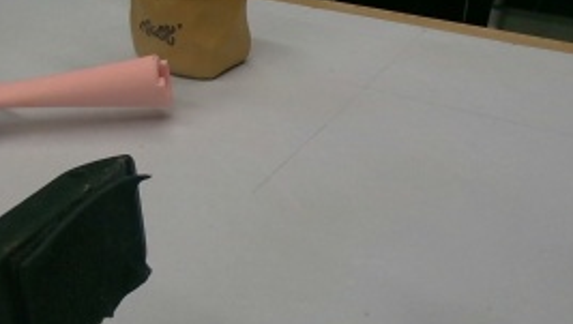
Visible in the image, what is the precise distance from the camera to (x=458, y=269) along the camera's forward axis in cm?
18.1

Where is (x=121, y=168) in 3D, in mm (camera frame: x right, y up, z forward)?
(-28, -1, 84)

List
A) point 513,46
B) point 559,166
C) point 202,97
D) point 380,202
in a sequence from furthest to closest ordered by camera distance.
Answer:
point 513,46, point 202,97, point 559,166, point 380,202

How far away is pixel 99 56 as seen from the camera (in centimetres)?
37.0

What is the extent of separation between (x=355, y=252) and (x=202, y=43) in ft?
0.62

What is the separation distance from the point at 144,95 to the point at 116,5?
26.2 cm

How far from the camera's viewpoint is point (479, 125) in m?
0.28

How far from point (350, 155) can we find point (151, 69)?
4.72 inches

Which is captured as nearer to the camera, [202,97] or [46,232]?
[46,232]

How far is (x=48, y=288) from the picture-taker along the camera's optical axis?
0.07 meters

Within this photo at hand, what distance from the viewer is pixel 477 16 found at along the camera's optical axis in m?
1.60

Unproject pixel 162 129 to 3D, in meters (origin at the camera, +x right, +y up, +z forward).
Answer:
(-0.070, 0.019, 0.276)

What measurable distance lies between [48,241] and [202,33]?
26.6 centimetres

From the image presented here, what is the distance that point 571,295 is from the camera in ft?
0.55

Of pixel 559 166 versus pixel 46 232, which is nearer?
pixel 46 232

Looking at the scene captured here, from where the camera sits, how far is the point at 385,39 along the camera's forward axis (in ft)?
1.31

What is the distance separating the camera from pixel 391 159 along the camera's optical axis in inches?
9.66
